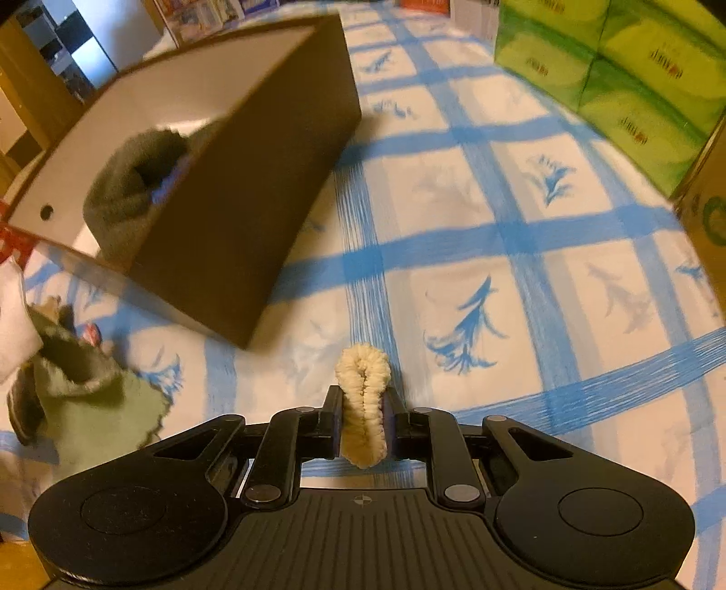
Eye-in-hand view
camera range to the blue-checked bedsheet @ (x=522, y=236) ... 8.4 in.
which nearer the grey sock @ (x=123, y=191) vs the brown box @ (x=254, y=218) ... The brown box.
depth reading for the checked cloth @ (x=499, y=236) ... 8.5 in.
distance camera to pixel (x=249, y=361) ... 8.2 in.
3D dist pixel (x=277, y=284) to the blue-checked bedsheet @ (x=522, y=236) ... 6.8 in.
